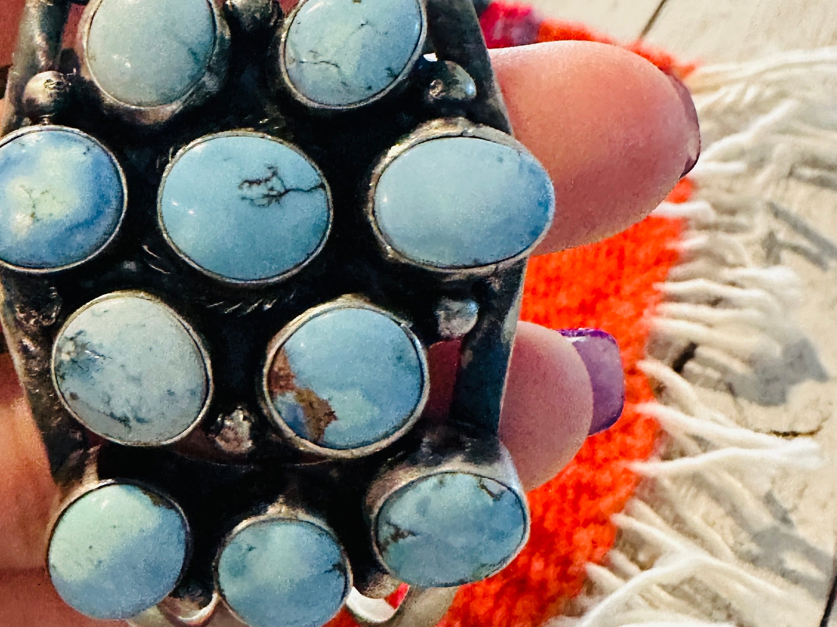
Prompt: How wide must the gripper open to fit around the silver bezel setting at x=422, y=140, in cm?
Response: 1.4 centimetres

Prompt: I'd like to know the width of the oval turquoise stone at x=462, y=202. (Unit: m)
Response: 0.013 metres

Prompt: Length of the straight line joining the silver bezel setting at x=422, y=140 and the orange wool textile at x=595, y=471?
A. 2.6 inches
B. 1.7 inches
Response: A.

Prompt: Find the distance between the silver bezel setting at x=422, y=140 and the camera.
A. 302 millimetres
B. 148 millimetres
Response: B.

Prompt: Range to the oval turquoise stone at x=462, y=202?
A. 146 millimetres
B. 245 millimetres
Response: A.

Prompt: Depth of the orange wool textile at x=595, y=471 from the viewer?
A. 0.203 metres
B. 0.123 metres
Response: A.

